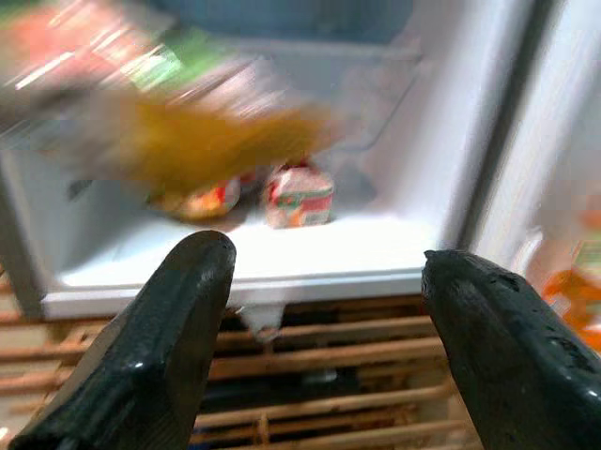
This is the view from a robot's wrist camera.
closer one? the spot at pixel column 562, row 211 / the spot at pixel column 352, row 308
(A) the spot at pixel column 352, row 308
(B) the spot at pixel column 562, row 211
(B) the spot at pixel column 562, row 211

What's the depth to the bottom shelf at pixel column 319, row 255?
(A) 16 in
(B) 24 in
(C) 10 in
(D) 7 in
(A) 16 in

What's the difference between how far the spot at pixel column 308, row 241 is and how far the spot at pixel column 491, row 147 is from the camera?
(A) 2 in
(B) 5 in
(B) 5 in

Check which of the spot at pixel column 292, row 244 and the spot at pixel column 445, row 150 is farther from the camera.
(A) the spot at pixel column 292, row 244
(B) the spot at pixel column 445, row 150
(A) the spot at pixel column 292, row 244

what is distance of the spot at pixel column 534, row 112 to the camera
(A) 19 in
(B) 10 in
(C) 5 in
(B) 10 in

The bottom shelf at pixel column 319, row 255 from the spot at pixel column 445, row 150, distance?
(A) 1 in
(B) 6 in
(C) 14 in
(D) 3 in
(B) 6 in

